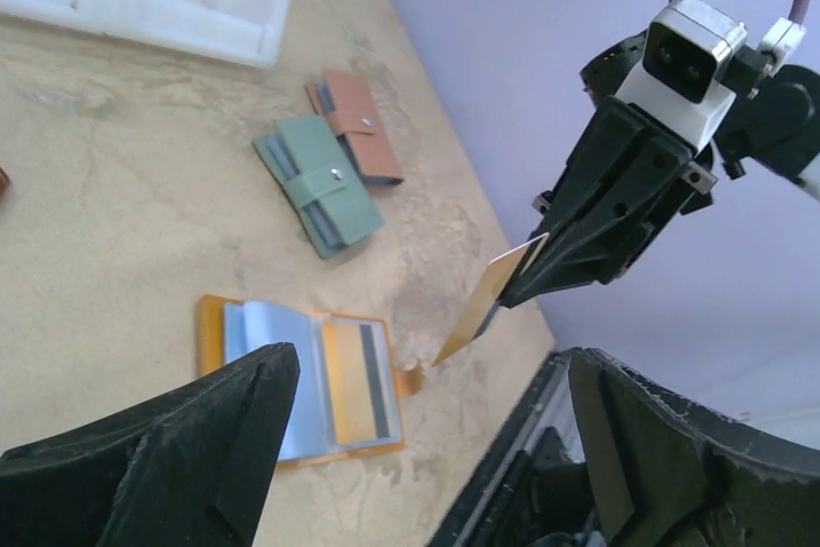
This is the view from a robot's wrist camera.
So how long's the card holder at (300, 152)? Approximately 10.5 centimeters
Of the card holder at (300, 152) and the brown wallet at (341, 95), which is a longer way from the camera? The brown wallet
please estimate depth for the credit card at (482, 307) Approximately 27.4 centimeters
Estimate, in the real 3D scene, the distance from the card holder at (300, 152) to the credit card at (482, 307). Approximately 19.6 centimeters
